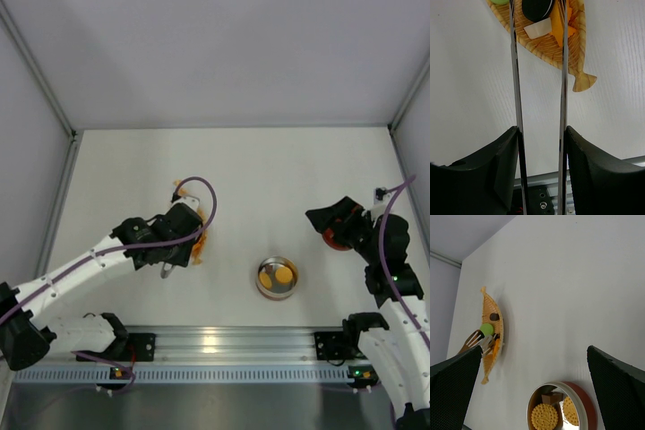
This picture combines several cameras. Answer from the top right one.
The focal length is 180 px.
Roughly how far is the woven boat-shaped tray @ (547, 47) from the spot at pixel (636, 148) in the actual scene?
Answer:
220 mm
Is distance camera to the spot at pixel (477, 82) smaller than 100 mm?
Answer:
no
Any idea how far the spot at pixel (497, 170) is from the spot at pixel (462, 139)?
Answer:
266 mm
